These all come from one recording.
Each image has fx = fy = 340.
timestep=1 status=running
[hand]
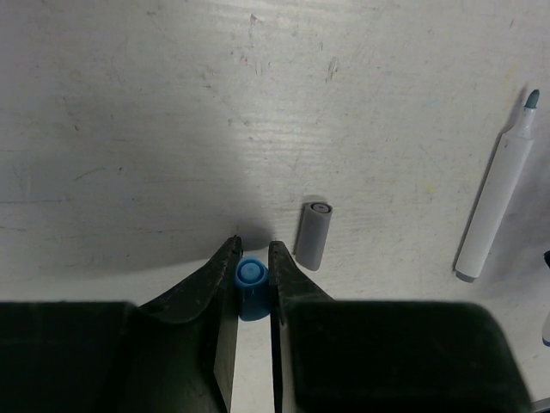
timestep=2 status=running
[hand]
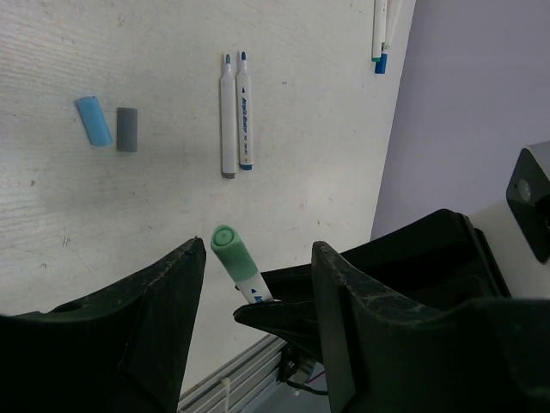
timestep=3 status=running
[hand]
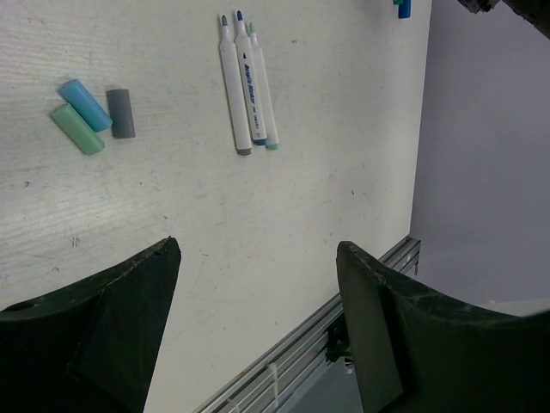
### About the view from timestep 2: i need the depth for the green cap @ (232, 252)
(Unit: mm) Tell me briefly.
140 mm or so.

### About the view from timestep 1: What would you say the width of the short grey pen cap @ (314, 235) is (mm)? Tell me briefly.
Something like 14 mm.

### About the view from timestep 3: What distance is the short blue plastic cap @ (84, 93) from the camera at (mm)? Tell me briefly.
That's 194 mm.

